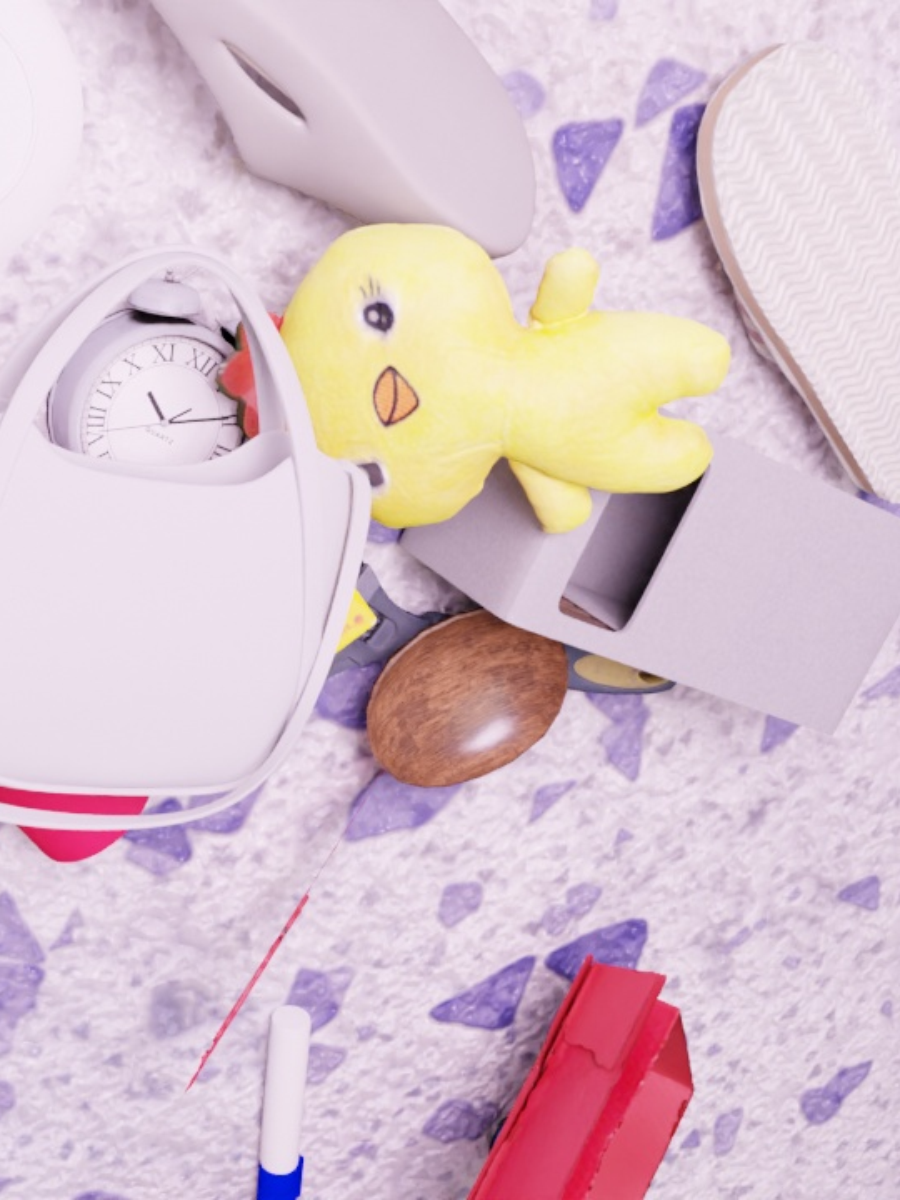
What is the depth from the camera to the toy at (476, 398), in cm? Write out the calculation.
Opposite edges: (288, 356), (729, 356)
Real size across the line of sight ≈ 18.9 cm
Size in pixels = 729 - 288 = 441 px
Focal length ≈ 1530 px
Depth = focal length × real size / size in pixels = 1530 × 18.9 / 441 = 65.6 cm
